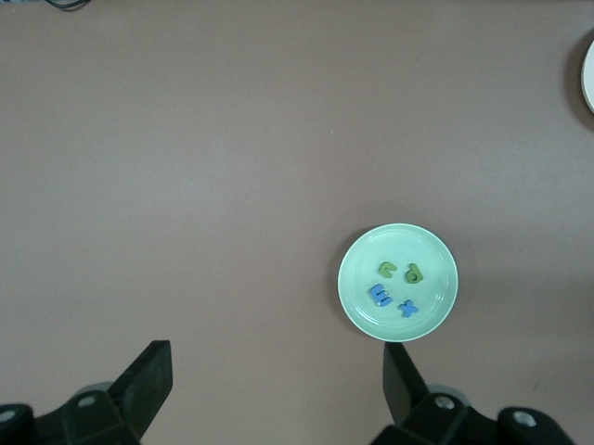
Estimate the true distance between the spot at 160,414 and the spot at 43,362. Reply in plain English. Between the spot at 160,414 and the spot at 43,362, the distance is 0.23 m.
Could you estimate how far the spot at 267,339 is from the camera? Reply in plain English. The spot at 267,339 sits 0.63 m from the camera.
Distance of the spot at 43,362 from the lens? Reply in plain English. The range from the camera to the spot at 43,362 is 0.64 m.
